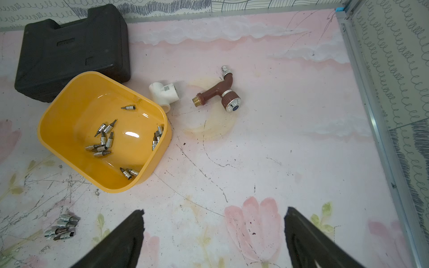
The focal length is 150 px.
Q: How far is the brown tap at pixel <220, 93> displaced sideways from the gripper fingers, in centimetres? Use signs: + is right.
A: 1.5
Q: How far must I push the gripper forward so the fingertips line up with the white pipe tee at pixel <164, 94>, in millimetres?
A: 259
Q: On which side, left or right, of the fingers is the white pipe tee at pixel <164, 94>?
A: left
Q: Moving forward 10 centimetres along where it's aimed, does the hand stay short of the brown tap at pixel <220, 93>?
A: yes
